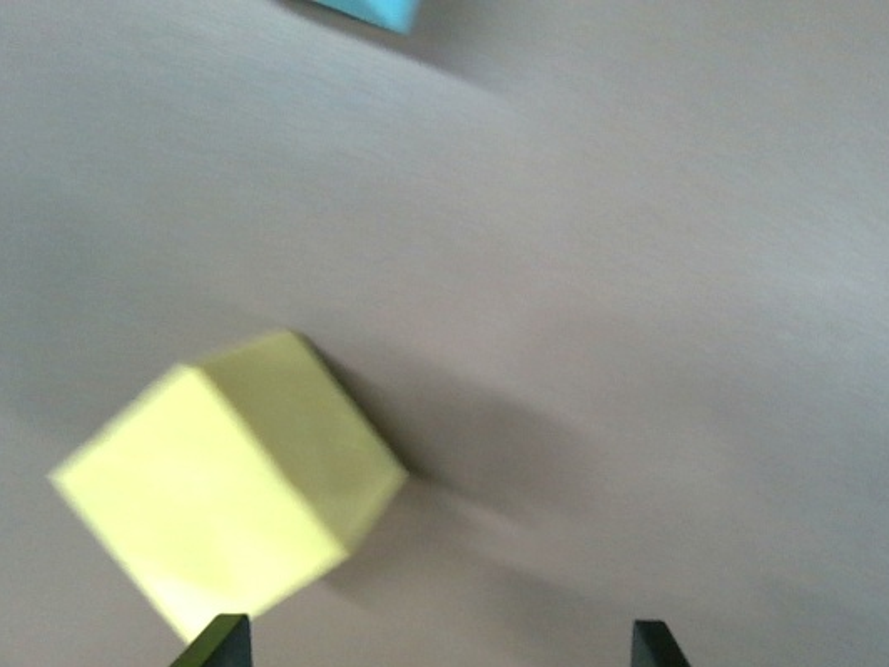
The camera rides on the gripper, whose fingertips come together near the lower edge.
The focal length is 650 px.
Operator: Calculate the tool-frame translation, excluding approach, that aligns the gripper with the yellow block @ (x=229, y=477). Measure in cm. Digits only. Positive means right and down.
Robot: [-6, -4]
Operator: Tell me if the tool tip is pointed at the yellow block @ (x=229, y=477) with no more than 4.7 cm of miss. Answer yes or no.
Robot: no
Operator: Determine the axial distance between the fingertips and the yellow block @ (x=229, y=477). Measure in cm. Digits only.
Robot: 1
